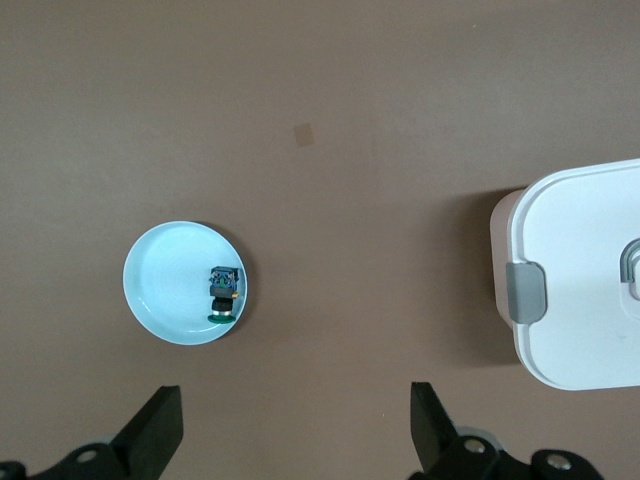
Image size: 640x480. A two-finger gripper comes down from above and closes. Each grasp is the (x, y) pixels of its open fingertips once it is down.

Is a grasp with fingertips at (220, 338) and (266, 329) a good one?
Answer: No

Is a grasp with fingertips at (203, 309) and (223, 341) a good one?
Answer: Yes

